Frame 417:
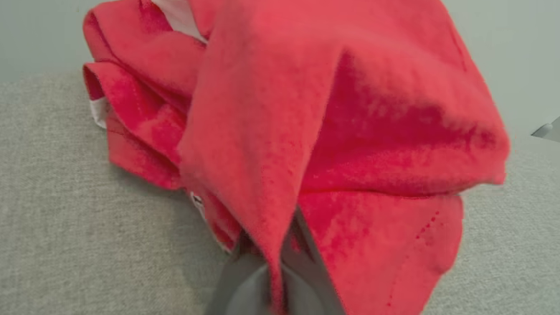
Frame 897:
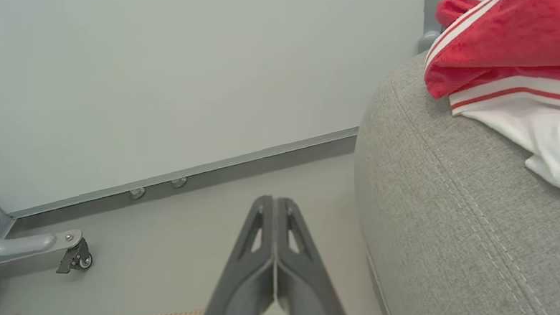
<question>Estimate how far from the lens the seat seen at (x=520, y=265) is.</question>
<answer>19cm</answer>
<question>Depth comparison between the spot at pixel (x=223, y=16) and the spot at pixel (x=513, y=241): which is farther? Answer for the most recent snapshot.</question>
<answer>The spot at pixel (x=223, y=16)</answer>
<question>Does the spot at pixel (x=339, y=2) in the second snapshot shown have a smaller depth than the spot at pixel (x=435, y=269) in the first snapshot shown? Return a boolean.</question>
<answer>False</answer>
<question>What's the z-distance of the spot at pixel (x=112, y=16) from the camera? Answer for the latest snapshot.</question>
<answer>55cm</answer>
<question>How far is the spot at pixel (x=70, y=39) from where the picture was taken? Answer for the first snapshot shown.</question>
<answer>43cm</answer>
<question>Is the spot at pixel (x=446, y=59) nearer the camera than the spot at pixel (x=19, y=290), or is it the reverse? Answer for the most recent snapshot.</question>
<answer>The spot at pixel (x=446, y=59)</answer>
